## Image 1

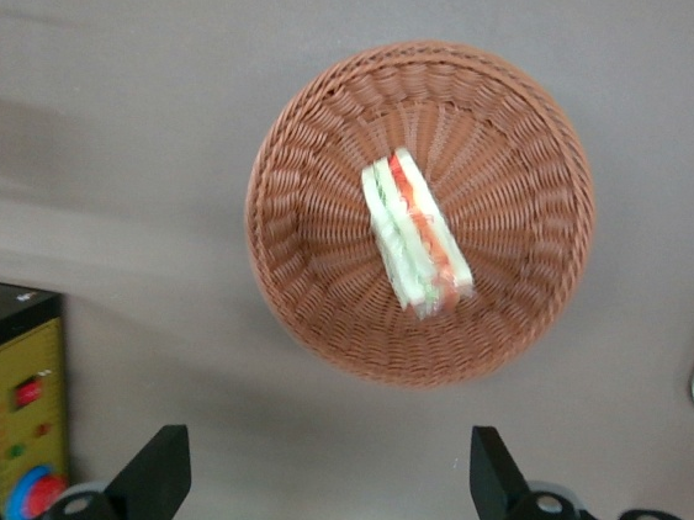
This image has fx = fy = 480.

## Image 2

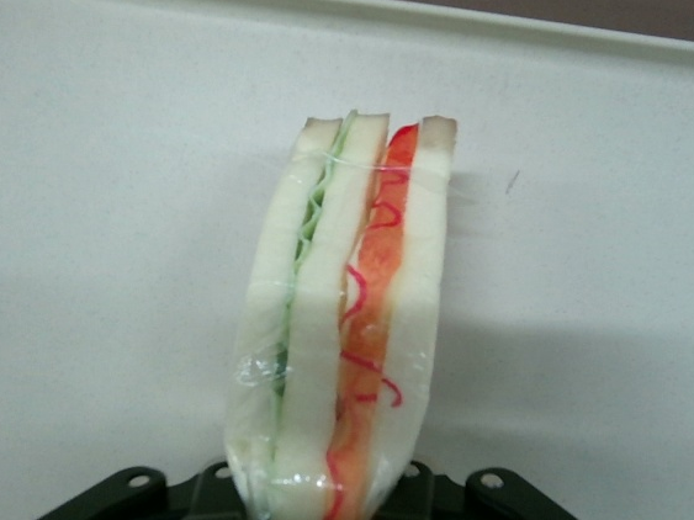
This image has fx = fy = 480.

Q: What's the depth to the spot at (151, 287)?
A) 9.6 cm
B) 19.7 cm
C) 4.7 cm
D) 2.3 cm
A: B) 19.7 cm
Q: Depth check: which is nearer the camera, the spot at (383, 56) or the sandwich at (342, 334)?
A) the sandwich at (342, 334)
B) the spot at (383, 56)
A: A) the sandwich at (342, 334)
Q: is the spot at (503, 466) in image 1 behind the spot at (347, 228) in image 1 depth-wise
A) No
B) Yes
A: A) No
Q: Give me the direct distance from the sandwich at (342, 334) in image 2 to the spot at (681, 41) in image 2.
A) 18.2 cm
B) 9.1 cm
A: A) 18.2 cm
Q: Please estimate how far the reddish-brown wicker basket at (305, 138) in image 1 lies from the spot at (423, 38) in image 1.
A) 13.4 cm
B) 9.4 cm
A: A) 13.4 cm
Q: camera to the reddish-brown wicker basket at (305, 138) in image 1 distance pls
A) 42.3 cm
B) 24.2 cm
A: A) 42.3 cm
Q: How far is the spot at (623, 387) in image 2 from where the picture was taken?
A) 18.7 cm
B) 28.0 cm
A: A) 18.7 cm
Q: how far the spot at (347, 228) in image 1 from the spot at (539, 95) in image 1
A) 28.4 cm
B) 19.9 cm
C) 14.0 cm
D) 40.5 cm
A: B) 19.9 cm
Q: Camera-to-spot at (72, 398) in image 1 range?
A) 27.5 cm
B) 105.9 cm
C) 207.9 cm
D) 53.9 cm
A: D) 53.9 cm
